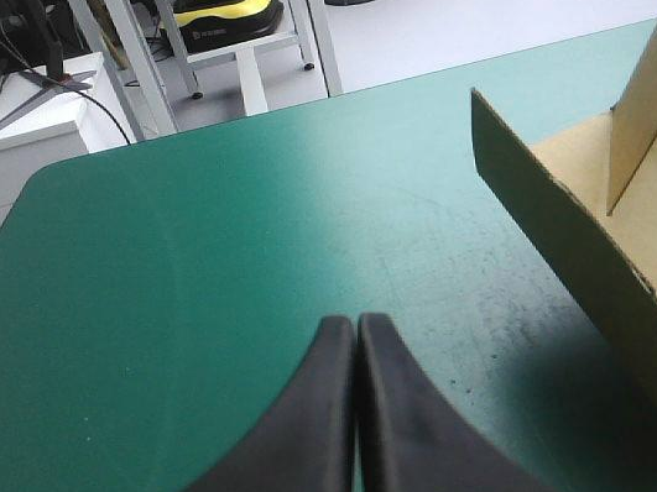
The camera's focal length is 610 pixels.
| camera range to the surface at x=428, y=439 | 7.6 centimeters |
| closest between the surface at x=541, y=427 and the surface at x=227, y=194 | the surface at x=541, y=427 |
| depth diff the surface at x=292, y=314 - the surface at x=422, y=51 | -225.4 centimeters |
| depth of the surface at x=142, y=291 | 43.8 centimeters |
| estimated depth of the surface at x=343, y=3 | 335.1 centimeters |
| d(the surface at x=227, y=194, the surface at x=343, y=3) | 313.0 centimeters |
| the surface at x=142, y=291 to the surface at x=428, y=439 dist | 38.9 centimeters |
